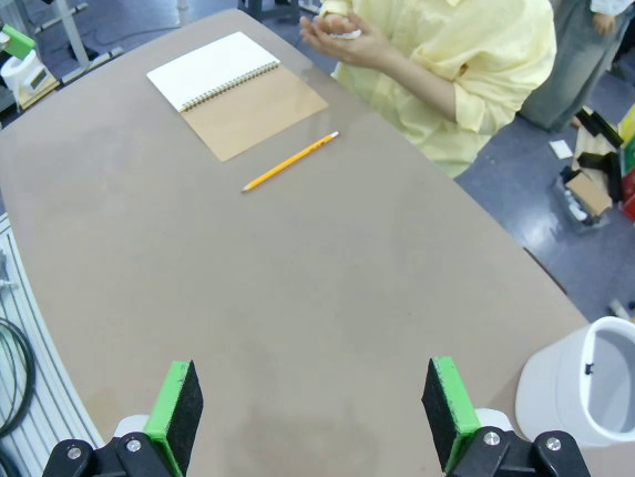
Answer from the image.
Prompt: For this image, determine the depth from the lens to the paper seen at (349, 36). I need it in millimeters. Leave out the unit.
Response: 597

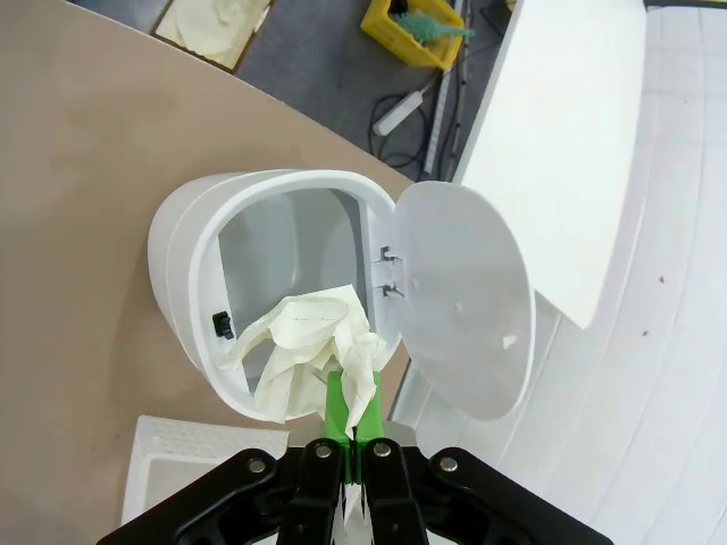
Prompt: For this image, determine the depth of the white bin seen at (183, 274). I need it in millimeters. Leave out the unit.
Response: 175

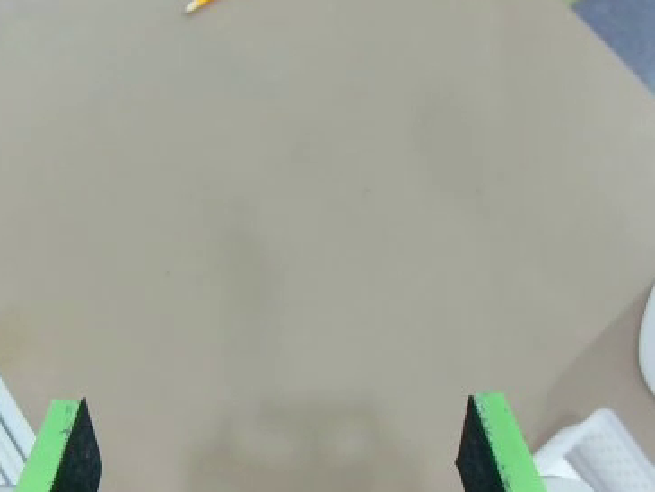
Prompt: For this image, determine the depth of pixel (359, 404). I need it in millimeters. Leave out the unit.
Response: 462

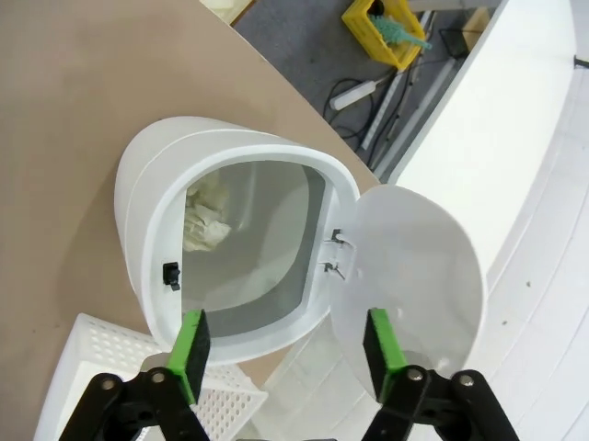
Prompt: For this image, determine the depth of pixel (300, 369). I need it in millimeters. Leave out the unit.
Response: 1577

